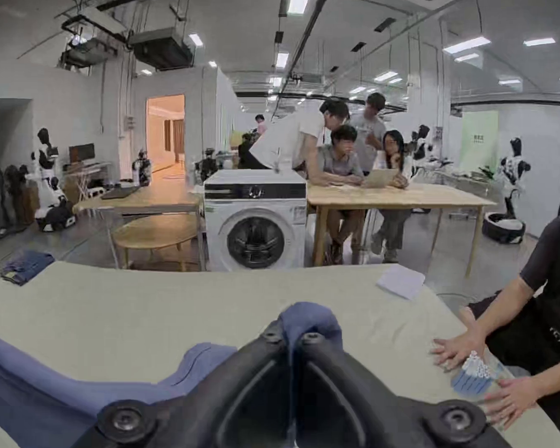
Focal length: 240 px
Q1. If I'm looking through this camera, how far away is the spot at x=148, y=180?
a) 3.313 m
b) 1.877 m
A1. a) 3.313 m

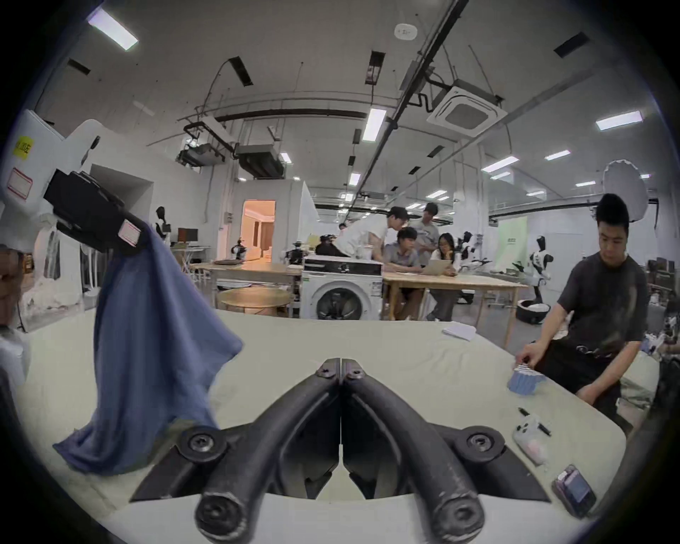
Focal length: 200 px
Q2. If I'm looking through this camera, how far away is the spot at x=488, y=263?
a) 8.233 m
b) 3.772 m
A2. b) 3.772 m

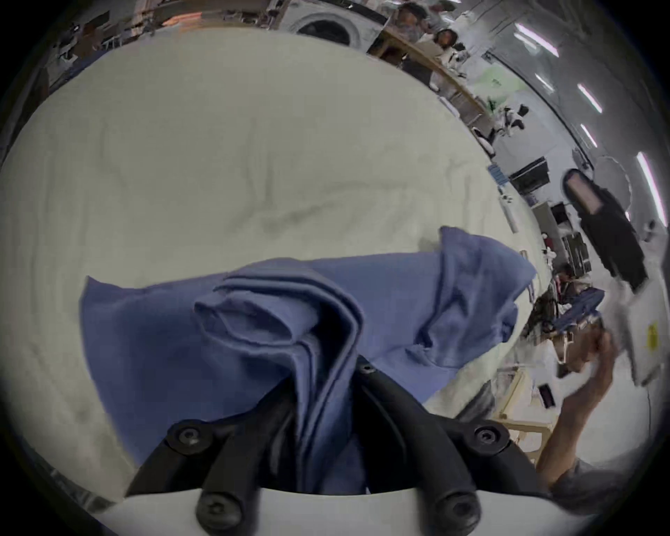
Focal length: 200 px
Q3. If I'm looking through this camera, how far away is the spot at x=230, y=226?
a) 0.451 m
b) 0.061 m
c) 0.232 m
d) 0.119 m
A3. d) 0.119 m

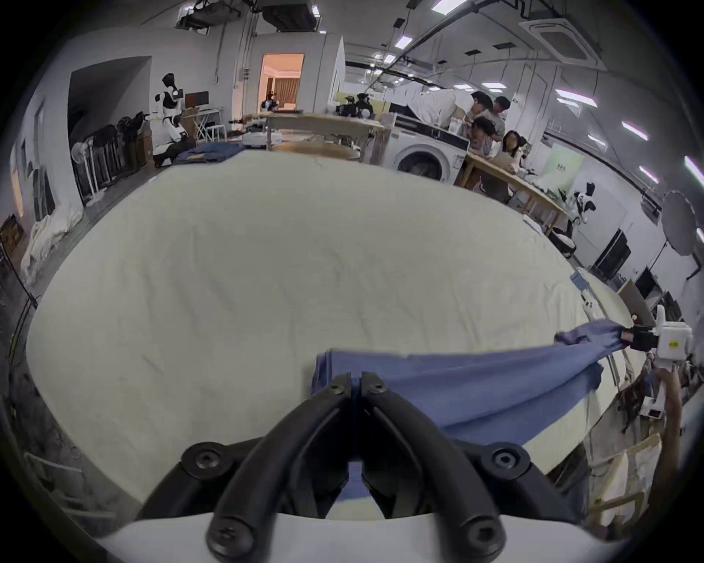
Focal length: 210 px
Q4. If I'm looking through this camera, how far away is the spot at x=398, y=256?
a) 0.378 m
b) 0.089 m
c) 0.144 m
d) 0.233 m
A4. a) 0.378 m

